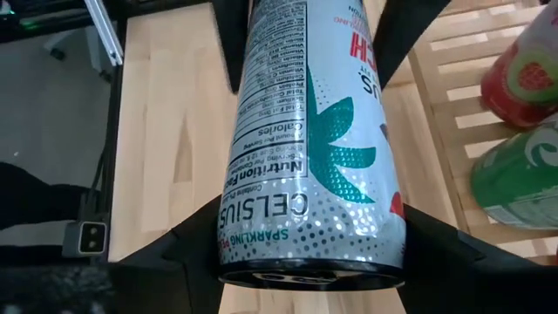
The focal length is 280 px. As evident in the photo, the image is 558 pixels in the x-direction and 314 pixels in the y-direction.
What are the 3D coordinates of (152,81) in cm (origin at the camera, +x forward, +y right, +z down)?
(50.9, -24.0, -13.5)

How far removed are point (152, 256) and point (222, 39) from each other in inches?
4.10

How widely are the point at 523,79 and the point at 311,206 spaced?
0.686 feet

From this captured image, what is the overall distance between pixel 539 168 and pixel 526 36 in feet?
0.299

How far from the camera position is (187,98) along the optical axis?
488mm

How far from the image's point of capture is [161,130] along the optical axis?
47.5 cm

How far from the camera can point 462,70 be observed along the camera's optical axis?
0.853ft

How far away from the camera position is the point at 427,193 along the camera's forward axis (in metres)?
0.391

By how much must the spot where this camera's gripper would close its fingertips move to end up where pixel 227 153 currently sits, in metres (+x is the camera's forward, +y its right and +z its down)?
(0.339, -0.102, -0.022)

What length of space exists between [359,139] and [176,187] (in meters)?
0.414

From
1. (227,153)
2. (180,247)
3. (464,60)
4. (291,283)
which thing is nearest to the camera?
(180,247)

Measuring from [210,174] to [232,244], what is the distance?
0.384m

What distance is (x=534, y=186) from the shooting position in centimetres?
15.7

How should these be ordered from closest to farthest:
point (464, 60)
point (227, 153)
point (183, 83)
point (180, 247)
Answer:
point (180, 247) → point (464, 60) → point (227, 153) → point (183, 83)

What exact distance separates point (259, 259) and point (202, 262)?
0.054ft

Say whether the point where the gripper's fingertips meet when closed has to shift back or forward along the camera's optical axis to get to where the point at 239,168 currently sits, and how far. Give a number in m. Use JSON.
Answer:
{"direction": "back", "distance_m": 0.030}

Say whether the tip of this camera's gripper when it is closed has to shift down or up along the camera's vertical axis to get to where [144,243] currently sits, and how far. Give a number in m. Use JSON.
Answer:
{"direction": "down", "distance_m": 0.112}

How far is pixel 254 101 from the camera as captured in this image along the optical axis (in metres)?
0.087

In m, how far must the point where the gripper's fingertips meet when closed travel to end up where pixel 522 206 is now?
0.149

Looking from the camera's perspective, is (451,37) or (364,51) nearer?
(364,51)

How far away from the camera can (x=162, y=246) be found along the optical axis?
6.5cm

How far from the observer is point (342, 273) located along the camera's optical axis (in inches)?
2.61

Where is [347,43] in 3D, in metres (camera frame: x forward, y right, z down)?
(0.093, 0.021, -0.037)

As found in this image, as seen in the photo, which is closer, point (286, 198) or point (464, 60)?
point (286, 198)

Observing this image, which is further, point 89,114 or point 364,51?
point 89,114

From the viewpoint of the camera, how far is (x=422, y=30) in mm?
118

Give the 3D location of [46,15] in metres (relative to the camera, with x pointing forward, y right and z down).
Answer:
(0.576, -0.490, -0.290)
